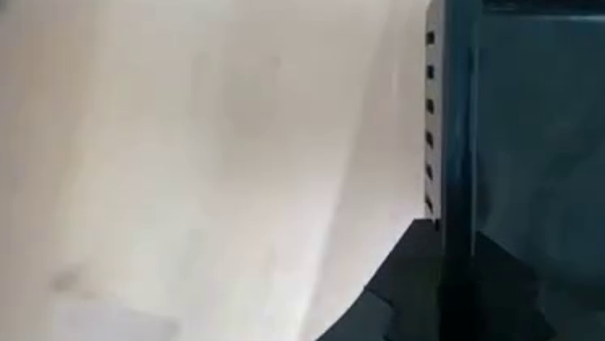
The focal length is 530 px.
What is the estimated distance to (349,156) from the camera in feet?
0.57

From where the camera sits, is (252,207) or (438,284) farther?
(252,207)

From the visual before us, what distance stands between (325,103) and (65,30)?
3.32 inches

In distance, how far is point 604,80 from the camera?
170 millimetres

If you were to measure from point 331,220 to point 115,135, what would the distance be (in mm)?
76

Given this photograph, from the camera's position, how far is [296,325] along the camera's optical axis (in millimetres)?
188

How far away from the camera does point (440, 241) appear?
0.09m

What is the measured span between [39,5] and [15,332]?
112 millimetres

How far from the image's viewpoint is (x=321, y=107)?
17.1cm

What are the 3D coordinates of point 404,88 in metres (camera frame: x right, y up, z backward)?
(0.034, 0.027, -0.167)

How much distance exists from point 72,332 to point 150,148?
7.2 centimetres

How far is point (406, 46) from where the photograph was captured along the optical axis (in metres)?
0.16

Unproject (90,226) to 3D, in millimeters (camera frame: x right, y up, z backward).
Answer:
(-70, -19, -189)

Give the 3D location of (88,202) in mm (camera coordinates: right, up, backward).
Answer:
(-70, -10, -187)

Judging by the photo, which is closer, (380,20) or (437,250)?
(437,250)

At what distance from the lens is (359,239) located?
0.18 m

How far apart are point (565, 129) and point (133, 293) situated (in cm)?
16.2

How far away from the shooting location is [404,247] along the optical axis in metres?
0.09

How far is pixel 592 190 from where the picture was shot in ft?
0.58

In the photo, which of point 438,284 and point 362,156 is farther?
point 362,156

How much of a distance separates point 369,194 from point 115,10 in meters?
0.10
